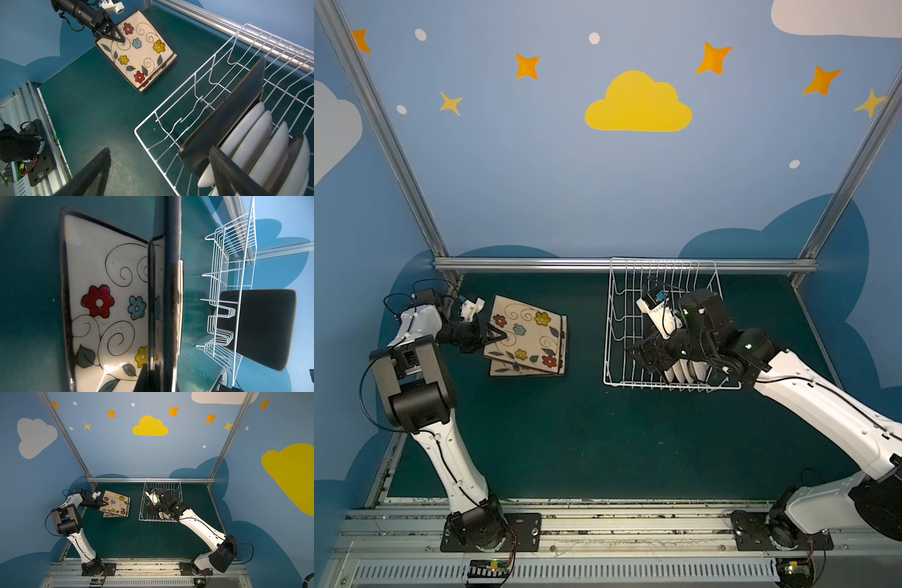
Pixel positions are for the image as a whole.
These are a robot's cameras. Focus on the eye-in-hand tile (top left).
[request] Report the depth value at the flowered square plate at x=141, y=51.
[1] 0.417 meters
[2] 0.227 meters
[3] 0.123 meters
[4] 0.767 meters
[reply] 1
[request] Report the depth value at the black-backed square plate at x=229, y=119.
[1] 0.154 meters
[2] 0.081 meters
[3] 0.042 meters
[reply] 1
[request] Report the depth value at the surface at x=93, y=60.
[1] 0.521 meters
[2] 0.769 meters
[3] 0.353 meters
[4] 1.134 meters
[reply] 1
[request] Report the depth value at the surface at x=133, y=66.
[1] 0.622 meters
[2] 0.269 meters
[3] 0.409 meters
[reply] 3
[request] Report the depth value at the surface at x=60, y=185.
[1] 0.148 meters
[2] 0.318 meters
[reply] 2
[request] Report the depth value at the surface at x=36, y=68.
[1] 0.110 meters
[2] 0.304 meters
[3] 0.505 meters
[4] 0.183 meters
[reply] 3
